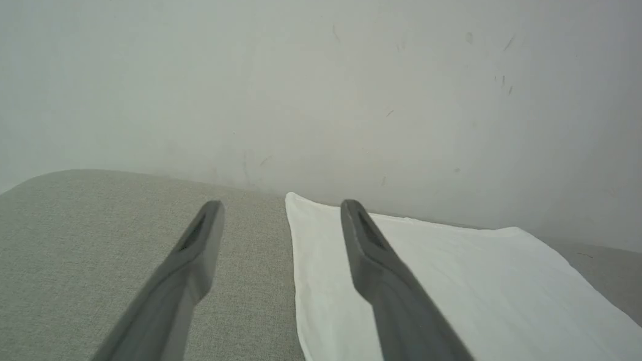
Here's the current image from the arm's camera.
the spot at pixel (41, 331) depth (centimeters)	19.4
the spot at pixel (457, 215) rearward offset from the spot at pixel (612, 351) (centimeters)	33.8
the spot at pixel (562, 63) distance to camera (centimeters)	48.6
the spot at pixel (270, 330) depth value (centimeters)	23.6
